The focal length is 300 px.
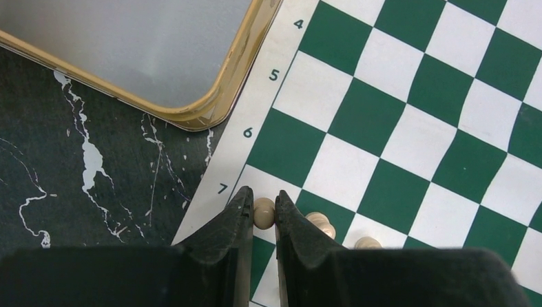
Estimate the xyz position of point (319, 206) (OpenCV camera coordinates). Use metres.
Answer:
(0.030, 0.032, 0.180)

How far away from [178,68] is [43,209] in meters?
0.112

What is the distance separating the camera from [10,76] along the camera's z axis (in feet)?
0.547

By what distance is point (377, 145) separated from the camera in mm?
184

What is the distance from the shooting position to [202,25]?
176mm

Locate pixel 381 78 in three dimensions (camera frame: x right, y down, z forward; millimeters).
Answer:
(68, -46, 185)

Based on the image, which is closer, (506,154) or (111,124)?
(111,124)

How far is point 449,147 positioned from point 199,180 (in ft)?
0.514

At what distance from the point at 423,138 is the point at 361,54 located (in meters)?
0.065

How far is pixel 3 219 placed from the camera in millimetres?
164

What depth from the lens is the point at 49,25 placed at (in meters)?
0.170

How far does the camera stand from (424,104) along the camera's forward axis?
0.187 meters

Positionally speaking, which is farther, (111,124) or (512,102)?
(512,102)

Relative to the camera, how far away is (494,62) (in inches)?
7.59

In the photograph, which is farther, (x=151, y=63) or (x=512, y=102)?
(x=512, y=102)

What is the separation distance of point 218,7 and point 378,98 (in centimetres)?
11.0

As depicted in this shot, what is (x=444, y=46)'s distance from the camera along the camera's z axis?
0.623ft

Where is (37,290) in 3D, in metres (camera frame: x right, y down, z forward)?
(-0.024, 0.014, 0.030)

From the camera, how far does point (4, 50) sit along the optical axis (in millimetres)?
167

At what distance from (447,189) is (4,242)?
26.4 centimetres

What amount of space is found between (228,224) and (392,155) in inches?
5.01
